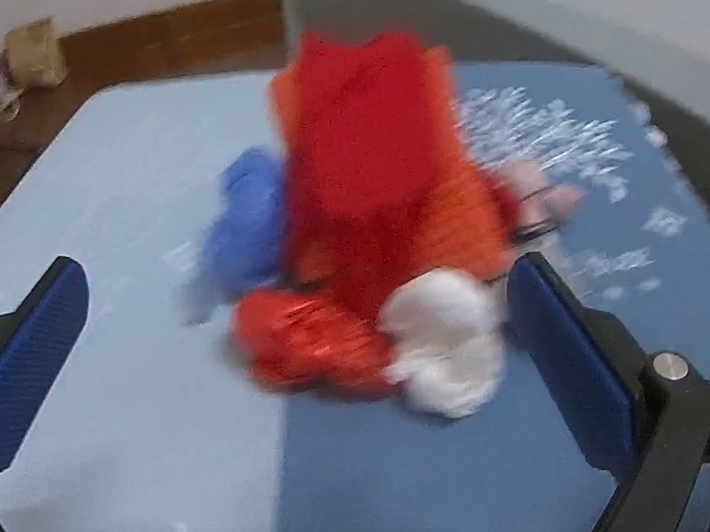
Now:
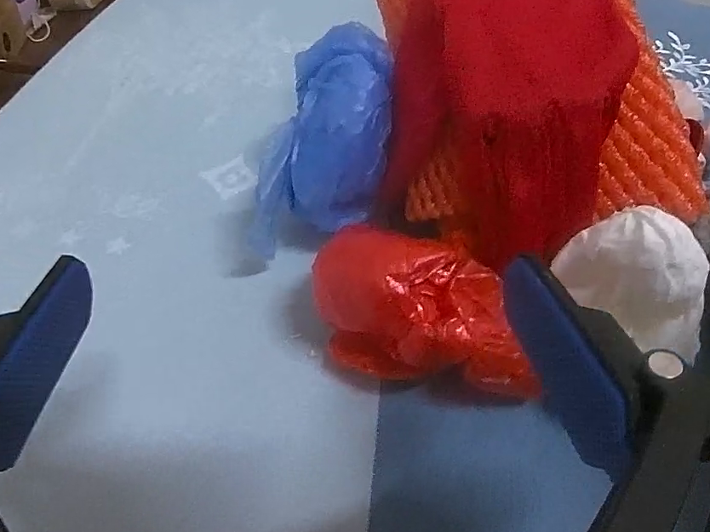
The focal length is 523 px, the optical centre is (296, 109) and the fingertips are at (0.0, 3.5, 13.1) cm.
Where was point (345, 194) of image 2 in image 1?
[256, 267]
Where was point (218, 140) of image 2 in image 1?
[172, 229]
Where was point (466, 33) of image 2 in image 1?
[320, 160]
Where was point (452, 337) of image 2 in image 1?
[317, 355]
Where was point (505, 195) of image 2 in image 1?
[349, 267]
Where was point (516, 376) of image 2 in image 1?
[365, 380]
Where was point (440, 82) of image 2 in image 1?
[310, 193]
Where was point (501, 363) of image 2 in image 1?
[353, 370]
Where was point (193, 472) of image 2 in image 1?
[152, 469]
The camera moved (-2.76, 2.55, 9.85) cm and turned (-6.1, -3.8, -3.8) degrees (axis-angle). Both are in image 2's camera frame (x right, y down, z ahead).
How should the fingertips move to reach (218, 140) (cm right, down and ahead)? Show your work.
Match in image 1: (172, 229)
Lens distortion: too large to triangulate
Depth by eye ≈ 28.1 cm
Right of the camera = (x − centre x) × depth / focal length = (218 − 296) × 28.1 / 523 = -4.2 cm
Down from the camera = (y − centre y) × depth / focal length = (140 − 109) × 28.1 / 523 = 1.7 cm
Offset = (right, down, depth) − fingertips = (-4.2, 1.7, 28.1) − (0.0, 3.5, 13.1) = (-4.2, -1.8, 15.0) cm
If I closed now, would that point be between the fingertips? no
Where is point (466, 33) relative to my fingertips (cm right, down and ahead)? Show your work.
Match in image 1: (320, 160)
Lens distortion: small
With the camera's turn undone = (320, 160) rotated by (6.1, 3.8, 3.8) degrees = (353, 107)
Parallax in x = 353 − 466 = -113 px
Pixels from centre = 353 − 296 = 57 px
Depth = (focal length × move right − pixels from centre × move ahead) / parallax = (523 × (-2.76) − 57 × 9.85) / (-113) = (-1443.48 − 561.45) / (-113) = -2004.93 / (-113) = 17.7 cm
Right of the camera ≈ 6.0 cm
Down from the camera ≈ -2.7 cm
Offset = (right, down, depth) − fingertips = (6.0, -2.7, 17.7) − (0.0, 3.5, 13.1) = (6.0, -6.2, 4.6) cm
If I closed now, would that point be between the fingertips? no
